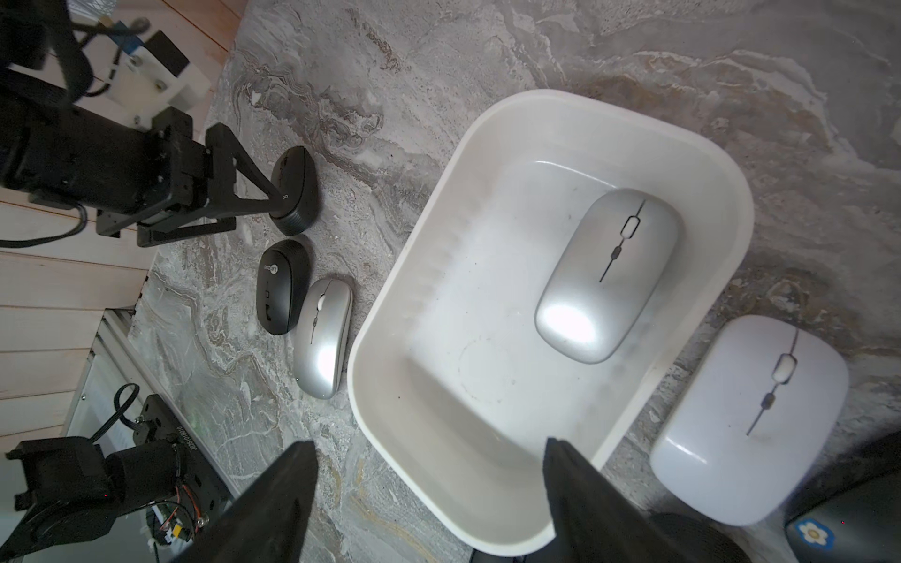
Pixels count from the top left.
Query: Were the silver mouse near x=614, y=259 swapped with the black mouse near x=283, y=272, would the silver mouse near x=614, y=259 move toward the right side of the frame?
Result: No.
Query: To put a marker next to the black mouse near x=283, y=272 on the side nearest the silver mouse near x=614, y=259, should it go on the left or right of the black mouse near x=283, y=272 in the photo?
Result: Right.
